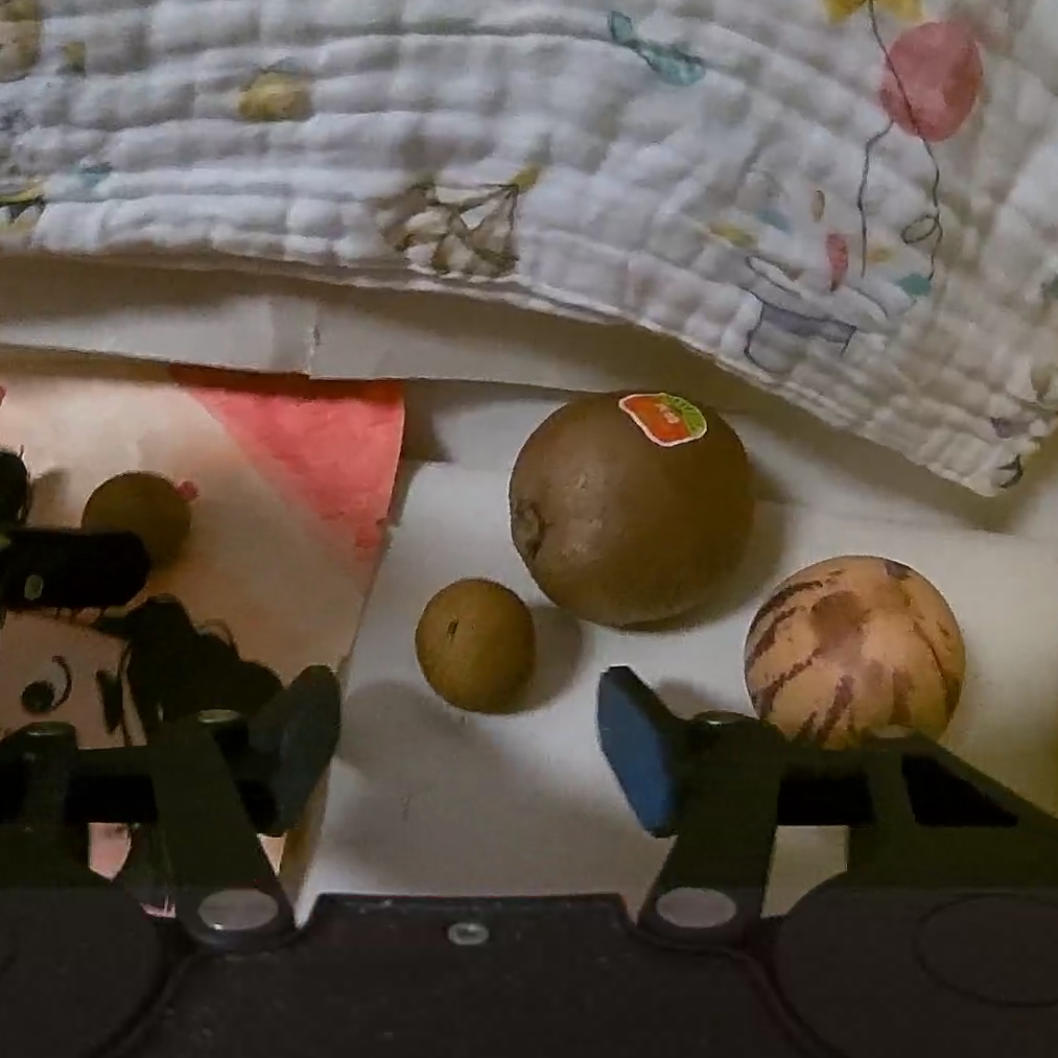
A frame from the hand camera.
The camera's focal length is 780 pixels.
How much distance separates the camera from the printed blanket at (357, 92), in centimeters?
It's 15.0 centimeters away.
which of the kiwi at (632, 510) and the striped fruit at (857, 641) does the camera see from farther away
The kiwi sits farther back.
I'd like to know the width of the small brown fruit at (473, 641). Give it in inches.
Probably around 1.1 inches.
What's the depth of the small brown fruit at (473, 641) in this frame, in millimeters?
I'd estimate 165 millimeters.
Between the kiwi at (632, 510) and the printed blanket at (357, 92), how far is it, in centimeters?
Roughly 10.9 centimeters.
